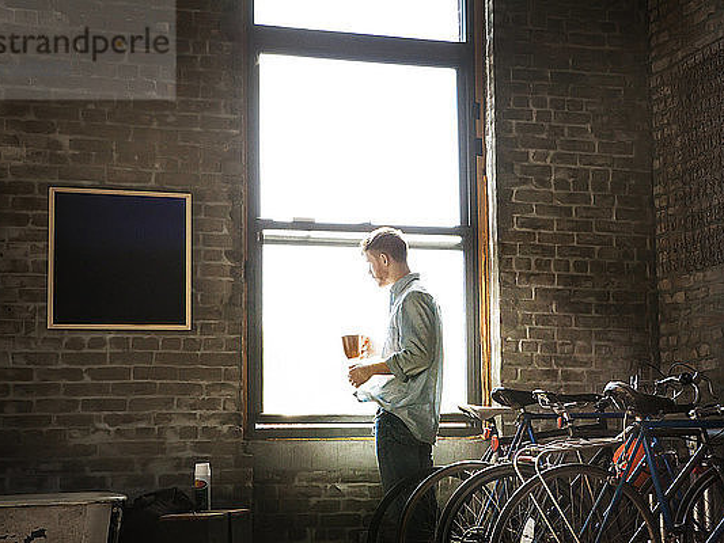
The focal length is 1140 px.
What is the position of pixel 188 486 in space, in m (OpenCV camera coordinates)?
(-0.91, 1.13, 5.98)

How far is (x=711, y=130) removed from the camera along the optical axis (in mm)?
6370

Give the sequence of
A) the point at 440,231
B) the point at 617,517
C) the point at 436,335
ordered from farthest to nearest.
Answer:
the point at 440,231 > the point at 436,335 > the point at 617,517

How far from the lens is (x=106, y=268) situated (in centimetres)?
604

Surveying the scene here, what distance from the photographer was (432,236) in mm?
6666

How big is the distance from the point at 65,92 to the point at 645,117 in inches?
135

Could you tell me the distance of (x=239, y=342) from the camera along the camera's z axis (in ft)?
20.3

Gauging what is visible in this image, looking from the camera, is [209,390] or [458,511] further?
[209,390]

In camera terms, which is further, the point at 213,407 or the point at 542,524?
the point at 213,407

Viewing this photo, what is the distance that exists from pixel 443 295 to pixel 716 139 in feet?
5.81

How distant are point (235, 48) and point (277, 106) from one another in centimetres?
42

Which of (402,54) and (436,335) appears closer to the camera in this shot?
(436,335)

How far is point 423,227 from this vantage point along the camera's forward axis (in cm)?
662

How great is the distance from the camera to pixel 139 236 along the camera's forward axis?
20.1ft

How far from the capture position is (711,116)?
251 inches

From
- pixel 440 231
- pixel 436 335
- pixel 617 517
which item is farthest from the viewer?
pixel 440 231

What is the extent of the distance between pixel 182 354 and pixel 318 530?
122cm

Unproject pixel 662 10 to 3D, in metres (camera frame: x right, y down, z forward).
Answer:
(1.83, -1.60, 6.93)

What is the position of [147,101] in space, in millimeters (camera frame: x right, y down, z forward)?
(-1169, -929, 6221)

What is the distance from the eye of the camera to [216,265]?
619 centimetres

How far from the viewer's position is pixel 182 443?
6015 millimetres

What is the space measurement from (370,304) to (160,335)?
121cm

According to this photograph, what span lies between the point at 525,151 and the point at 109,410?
280 cm
